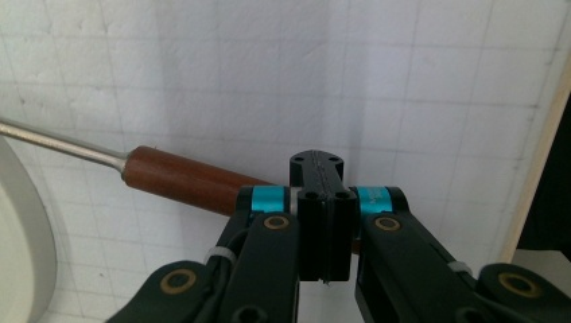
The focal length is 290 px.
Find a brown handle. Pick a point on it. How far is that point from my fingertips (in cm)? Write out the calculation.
Where the fingertips would meet: pixel (310, 180), depth ~ 11.4 cm
Brown handle: pixel (163, 174), depth ~ 11.0 cm
Ahead = object depth - fingertip depth = 11.0 - 11.4 = -0.4 cm
Right of the fingertips ~ -5.6 cm
Down from the fingertips ~ -0.2 cm
Total distance = sqrt(ahead**2 + right**2 + down**2) = sqrt((-0.4)**2 + (-5.6)**2 + (-0.2)**2) = 5.6 cm
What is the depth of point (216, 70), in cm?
11.5
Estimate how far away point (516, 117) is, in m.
0.108
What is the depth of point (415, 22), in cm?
10.1
